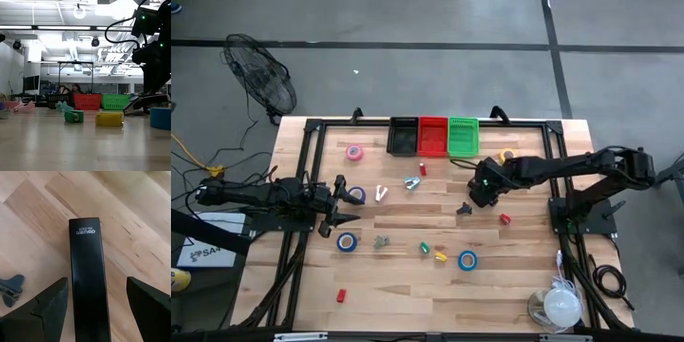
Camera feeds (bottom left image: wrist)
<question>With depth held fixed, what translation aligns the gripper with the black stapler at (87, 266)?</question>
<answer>Left 0.9 cm, then up 0.4 cm.</answer>
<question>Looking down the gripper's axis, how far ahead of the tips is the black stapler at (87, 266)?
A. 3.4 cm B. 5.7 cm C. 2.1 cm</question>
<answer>C</answer>
